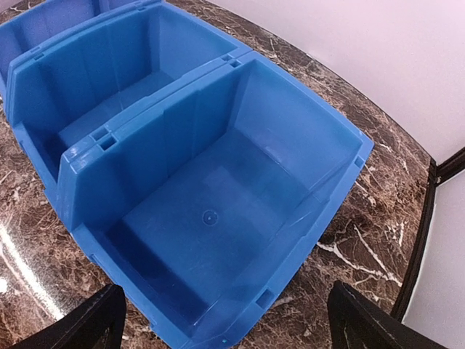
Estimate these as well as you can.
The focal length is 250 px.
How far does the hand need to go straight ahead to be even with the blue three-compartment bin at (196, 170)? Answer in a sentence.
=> Along the gripper's pointing direction, the blue three-compartment bin at (196, 170) lies ahead of the fingertips by 0.194 metres.
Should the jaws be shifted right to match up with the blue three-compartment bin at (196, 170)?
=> no
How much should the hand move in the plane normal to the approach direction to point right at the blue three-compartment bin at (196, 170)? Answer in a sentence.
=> The sideways and vertical offset from the gripper's axis to the blue three-compartment bin at (196, 170) is 0.034 metres left and 0.029 metres down.
